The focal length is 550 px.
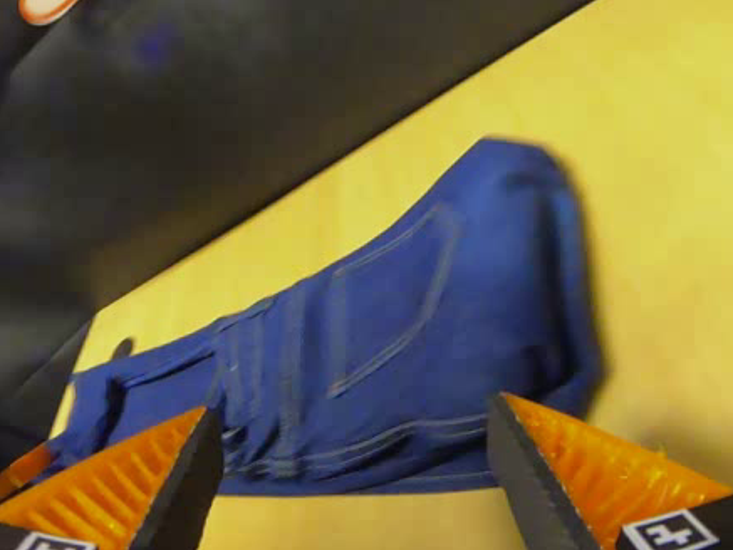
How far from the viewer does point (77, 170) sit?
1.775 feet

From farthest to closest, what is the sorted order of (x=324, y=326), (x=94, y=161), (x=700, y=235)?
1. (x=94, y=161)
2. (x=324, y=326)
3. (x=700, y=235)

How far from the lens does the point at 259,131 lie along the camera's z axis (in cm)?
54.3

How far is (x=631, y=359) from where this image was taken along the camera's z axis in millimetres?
261

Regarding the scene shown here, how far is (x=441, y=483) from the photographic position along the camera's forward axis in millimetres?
273

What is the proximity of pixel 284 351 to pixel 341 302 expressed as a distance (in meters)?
0.060

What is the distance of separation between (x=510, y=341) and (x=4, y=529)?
0.227 m

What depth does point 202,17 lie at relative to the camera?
439 millimetres

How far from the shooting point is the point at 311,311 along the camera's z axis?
40.7cm

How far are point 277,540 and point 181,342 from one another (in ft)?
0.825

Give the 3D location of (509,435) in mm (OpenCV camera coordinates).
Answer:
(39, 51, 139)

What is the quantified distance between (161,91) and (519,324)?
43.8 cm

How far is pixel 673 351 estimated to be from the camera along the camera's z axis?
0.809ft

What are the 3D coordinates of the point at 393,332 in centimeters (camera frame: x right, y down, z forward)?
(1.6, 4.0, 32.0)

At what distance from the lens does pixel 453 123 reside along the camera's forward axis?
497 millimetres

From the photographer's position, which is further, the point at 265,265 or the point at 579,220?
the point at 265,265

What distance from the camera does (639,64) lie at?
0.376m

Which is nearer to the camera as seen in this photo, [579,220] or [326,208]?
[579,220]

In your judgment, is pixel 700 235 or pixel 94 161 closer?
pixel 700 235

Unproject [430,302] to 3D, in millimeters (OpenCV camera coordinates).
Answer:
(36, 19, 307)

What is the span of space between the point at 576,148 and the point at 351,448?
0.948ft

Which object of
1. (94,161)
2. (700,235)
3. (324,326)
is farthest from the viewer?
(94,161)

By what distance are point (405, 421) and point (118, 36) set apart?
0.465 meters
